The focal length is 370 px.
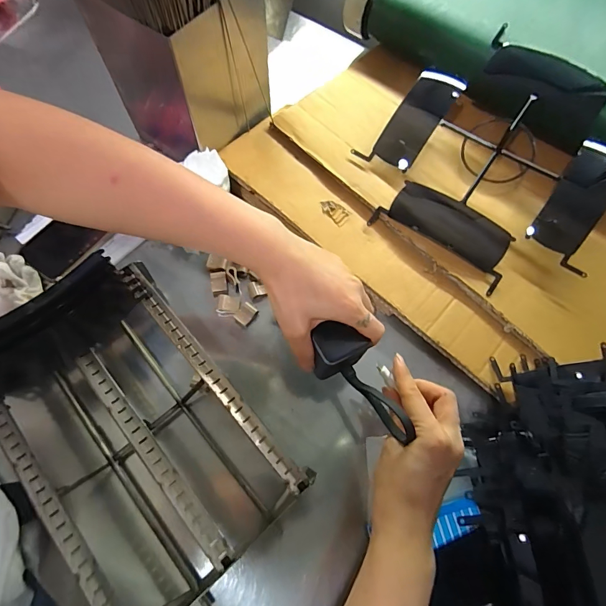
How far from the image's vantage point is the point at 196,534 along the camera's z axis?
31.8 centimetres

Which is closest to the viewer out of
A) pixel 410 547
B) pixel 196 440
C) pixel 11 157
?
pixel 11 157

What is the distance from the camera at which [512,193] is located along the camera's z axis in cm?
51.7

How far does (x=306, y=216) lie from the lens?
1.633 ft

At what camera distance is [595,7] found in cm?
49.9

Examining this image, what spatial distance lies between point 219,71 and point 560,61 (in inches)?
17.59

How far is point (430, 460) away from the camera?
297 mm

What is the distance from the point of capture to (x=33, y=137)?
0.25 metres

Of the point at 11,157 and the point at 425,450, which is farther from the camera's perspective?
the point at 425,450

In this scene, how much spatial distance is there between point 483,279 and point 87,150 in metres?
0.43

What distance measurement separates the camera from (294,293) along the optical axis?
32.5 cm

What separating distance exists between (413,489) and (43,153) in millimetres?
364

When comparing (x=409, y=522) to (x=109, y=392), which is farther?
(x=109, y=392)

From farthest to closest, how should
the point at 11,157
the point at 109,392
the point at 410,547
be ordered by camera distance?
the point at 109,392 > the point at 410,547 > the point at 11,157

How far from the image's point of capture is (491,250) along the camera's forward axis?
0.49 metres

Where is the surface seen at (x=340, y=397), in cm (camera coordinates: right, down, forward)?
(5.3, 13.3, 52.7)

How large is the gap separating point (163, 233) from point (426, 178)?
366 millimetres

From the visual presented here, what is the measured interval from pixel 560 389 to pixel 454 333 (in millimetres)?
118

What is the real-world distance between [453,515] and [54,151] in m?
0.47

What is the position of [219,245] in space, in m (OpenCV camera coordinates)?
(-0.068, -0.047, 0.305)

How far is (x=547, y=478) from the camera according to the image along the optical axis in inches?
14.01

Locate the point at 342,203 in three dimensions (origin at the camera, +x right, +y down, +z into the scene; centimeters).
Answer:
(5.4, -13.5, 50.8)

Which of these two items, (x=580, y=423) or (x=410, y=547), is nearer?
(x=410, y=547)
